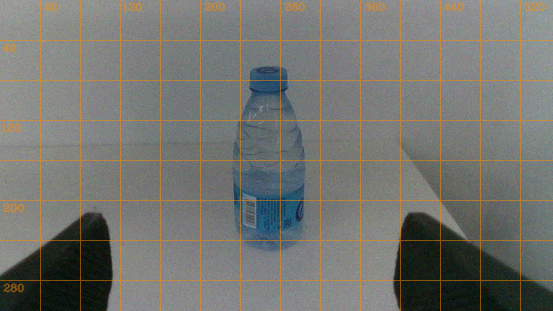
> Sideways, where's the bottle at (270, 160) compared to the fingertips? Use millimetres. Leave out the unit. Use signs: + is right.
28
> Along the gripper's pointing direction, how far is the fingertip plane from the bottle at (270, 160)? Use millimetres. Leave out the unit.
260
